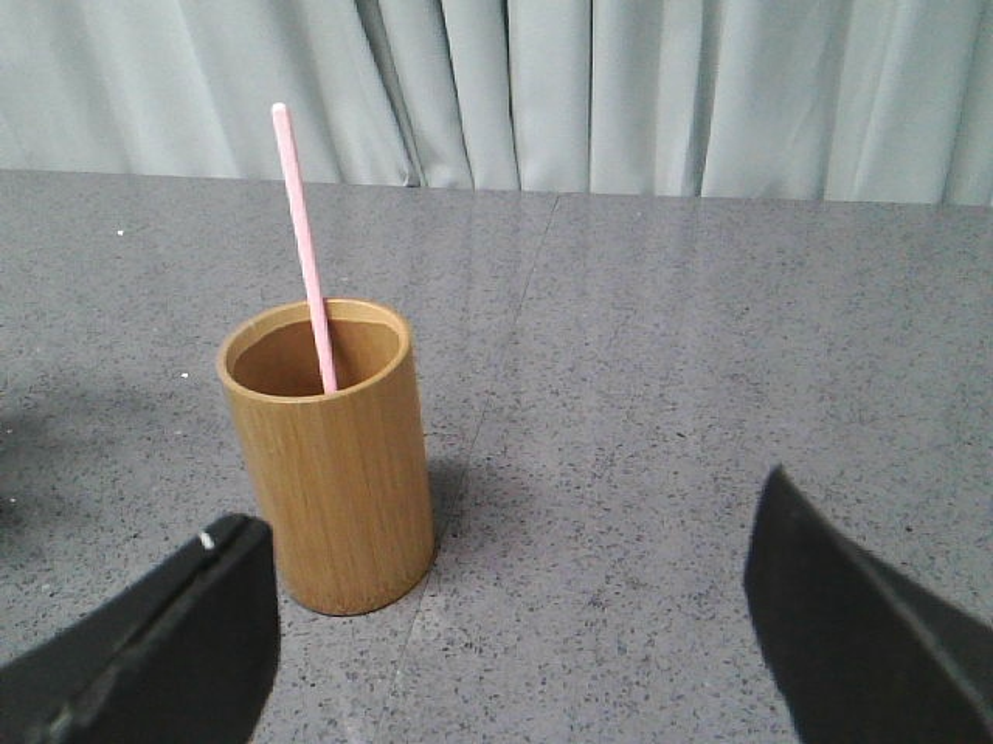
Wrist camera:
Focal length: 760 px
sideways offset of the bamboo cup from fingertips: Left: 6.9 centimetres
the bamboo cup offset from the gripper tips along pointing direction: 18.0 centimetres
